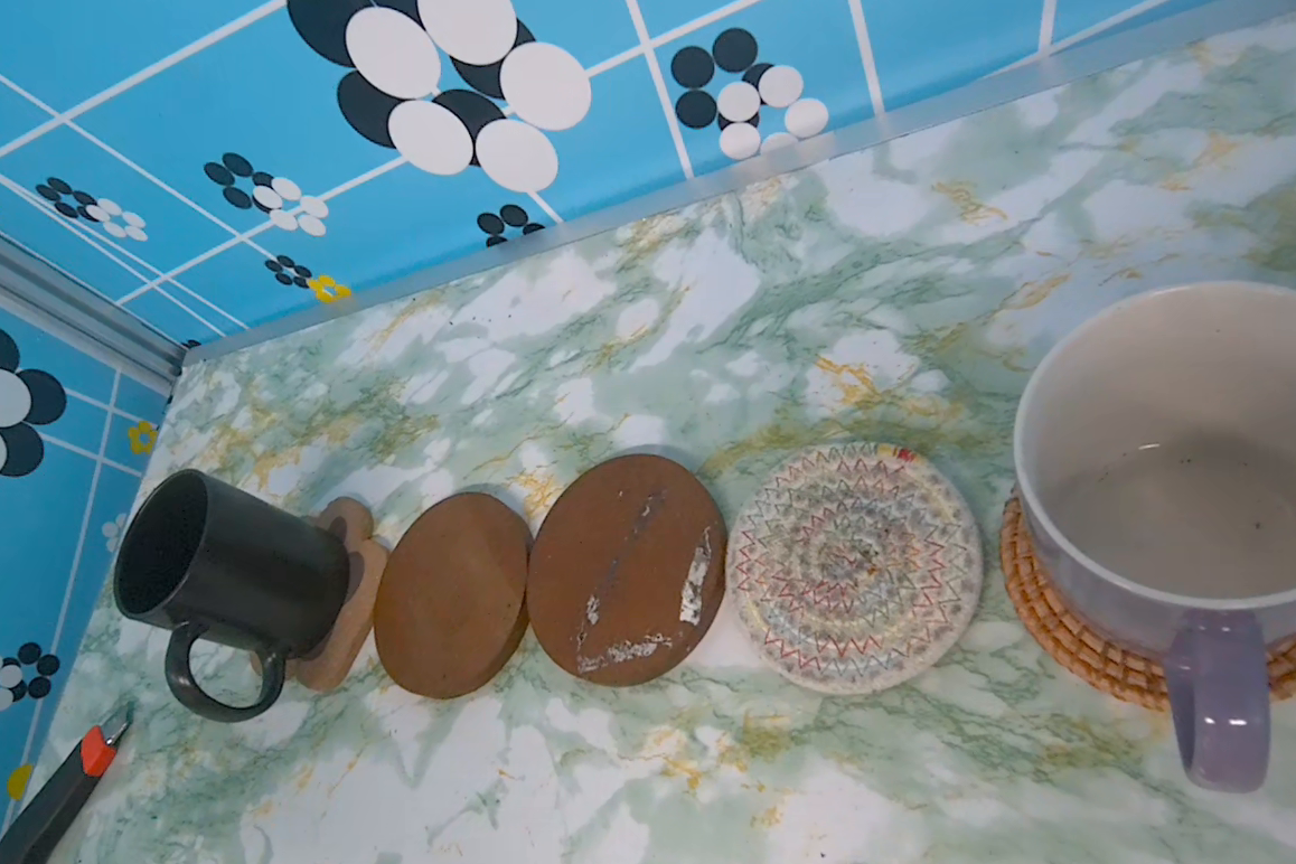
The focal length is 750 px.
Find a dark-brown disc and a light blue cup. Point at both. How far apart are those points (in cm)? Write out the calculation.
Dark-brown disc: pixel (636, 536), depth ≈ 36.7 cm
Light blue cup: pixel (1224, 433), depth ≈ 24.7 cm
Gap across the image ≈ 19.4 cm
Depth gap = 36.7 − 24.7 = 12.0 cm
Total distance = √(gap across the image² + depth gap²) = √(19.4² + 12.0²) = 22.8 cm
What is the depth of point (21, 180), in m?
0.58
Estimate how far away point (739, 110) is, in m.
0.45
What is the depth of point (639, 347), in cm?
42.9
